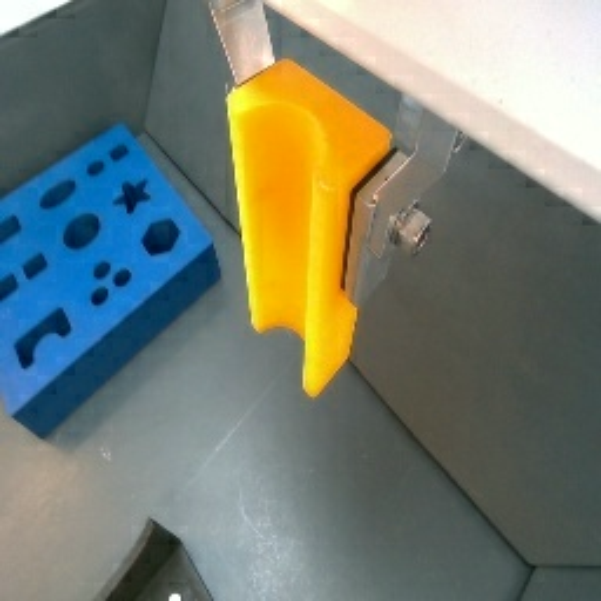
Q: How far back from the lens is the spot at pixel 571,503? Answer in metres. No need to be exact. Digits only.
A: 0.28
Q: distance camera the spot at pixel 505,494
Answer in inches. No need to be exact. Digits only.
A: 12
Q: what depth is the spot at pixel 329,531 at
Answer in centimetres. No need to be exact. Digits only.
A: 33
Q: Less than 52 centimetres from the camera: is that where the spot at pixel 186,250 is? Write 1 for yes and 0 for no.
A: 1
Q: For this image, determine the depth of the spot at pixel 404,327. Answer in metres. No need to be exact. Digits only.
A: 0.35
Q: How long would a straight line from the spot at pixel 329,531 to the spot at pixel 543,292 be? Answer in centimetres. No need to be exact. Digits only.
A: 23
